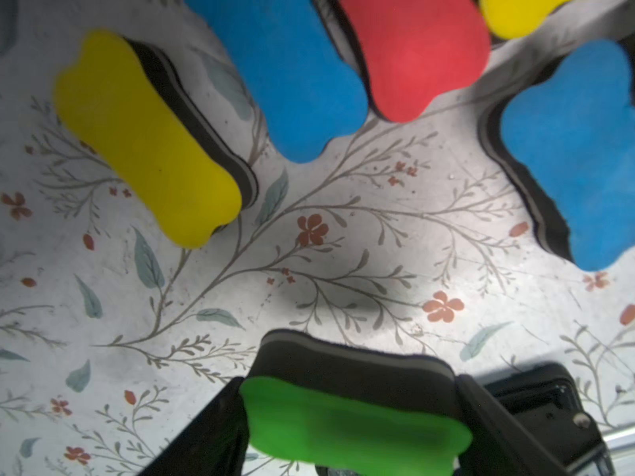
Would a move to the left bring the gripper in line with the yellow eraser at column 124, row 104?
yes
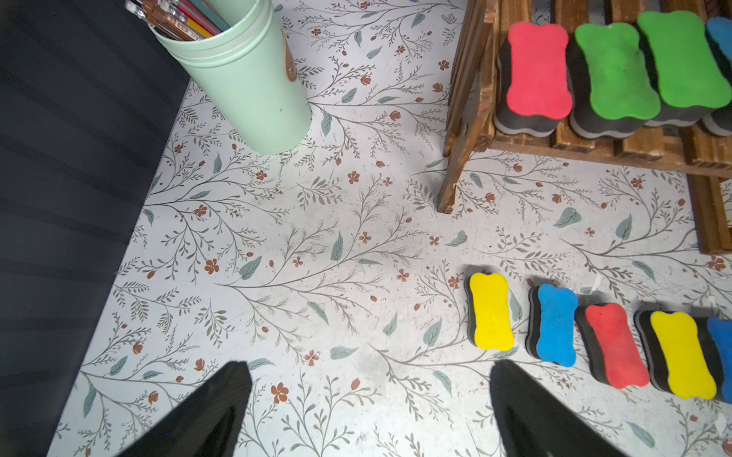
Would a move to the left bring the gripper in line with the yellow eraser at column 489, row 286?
no
